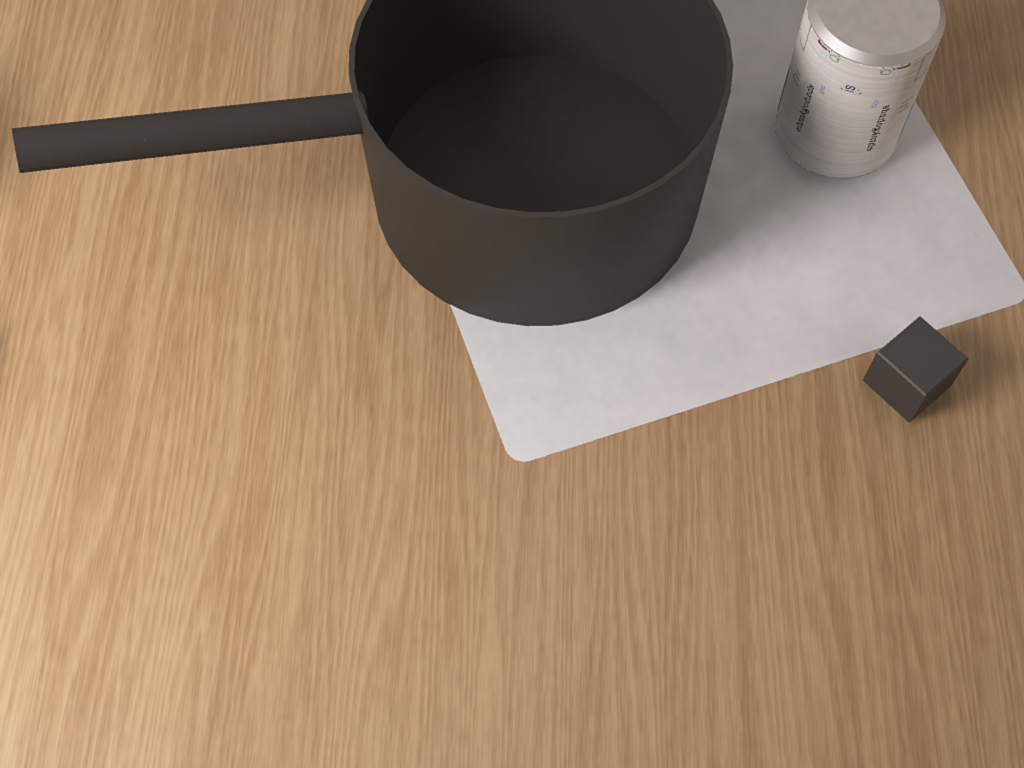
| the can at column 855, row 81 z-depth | 0.731 m |
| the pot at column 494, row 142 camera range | 0.819 m |
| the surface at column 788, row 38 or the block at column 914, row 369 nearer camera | The block at column 914, row 369 |
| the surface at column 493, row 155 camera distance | 0.815 m |
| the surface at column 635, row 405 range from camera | 0.746 m |
